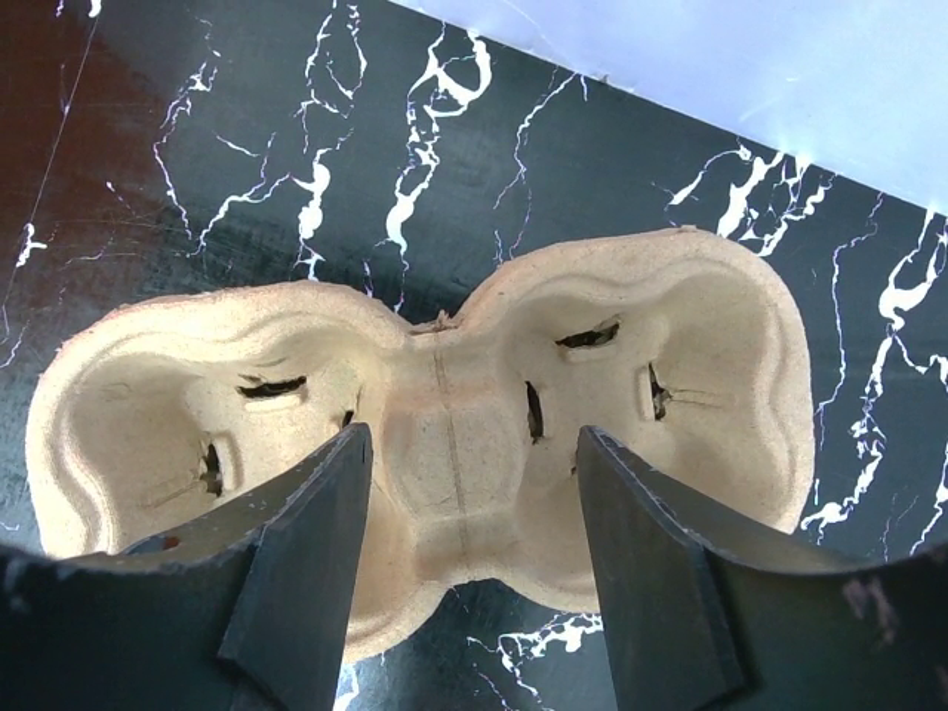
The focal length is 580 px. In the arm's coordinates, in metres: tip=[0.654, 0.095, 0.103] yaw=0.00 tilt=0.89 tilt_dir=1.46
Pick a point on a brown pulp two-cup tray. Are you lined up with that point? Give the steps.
Brown pulp two-cup tray: at (662, 339)
Spot straight below the gripper: (470, 434)
Gap right in the image ≈ 0.069 m
Gap up in the image ≈ 0.027 m
Image right, in the arm's axes = (cos(yaw), sin(yaw)) = (cos(0.00), sin(0.00)) = (1.000, 0.000)
Image up, in the arm's axes = (-sin(yaw), cos(yaw)) = (0.000, 1.000)
Move = gap right × image right + gap up × image up = 0.069 × (1.000, 0.000) + 0.027 × (0.000, 1.000) = (0.069, 0.027) m
Target = tip + move = (0.654, 0.095) + (0.069, 0.027) = (0.723, 0.122) m
Length of the move = √(0.069² + 0.027²) = 0.074 m
Lined up (within 0.02 m)? 0.074 ≥ 0.02, so no
